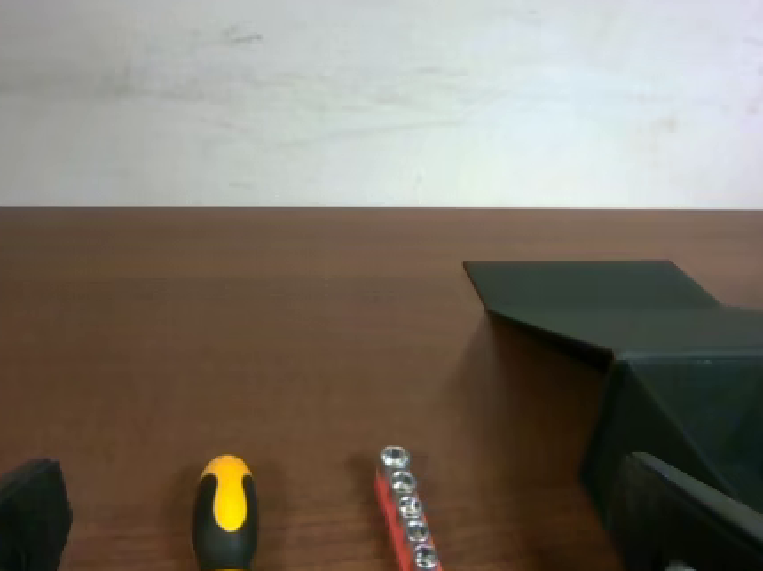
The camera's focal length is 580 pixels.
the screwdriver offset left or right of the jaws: Left 5.1 cm.
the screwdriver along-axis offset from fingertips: 11.1 cm.
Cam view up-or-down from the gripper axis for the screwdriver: Down.
